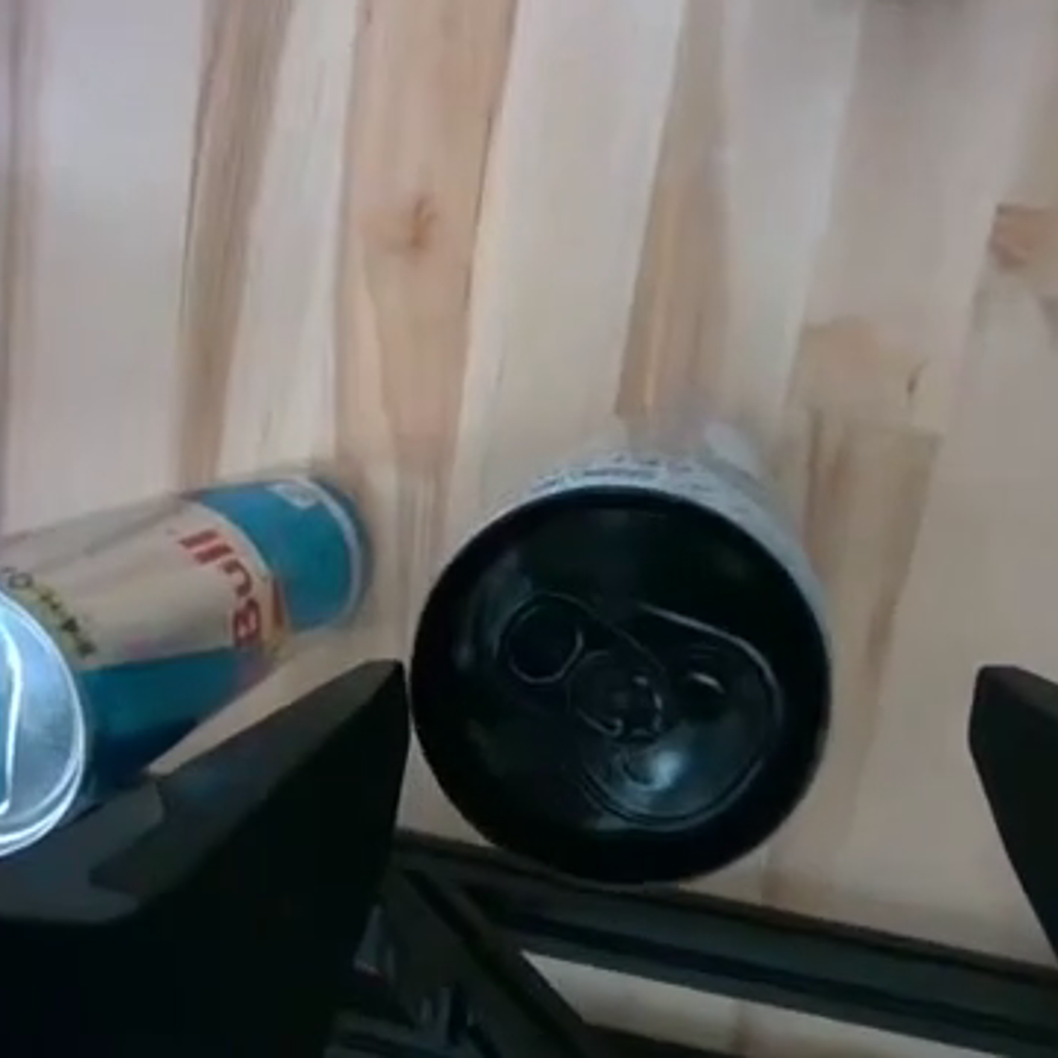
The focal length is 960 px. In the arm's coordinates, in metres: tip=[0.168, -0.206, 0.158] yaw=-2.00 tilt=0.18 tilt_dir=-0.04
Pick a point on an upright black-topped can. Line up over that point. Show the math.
Upright black-topped can: at (624, 697)
Going straight down, the gripper lands at: (692, 681)
Error right in the picture ≈ -0.008 m
Error up in the picture ≈ -0.002 m
Picture right, in the arm's axes = (cos(yaw), sin(yaw)) = (cos(-2.00), sin(-2.00)) = (-0.416, -0.909)
Picture up, in the arm's axes = (-sin(yaw), cos(yaw)) = (0.909, -0.416)
Move = error right * picture right + error up * picture up = -0.008 * (-0.416, -0.909) + (-0.002) * (0.909, -0.416) = (0.002, 0.008) m
Goal = tip + move = (0.168, -0.206) + (0.002, 0.008) = (0.170, -0.198) m
Distance to move = sqrt(0.002^2 + 0.008^2) = 0.008 m
Lined up already (within 0.02 m)? 0.008 < 0.02, so yes
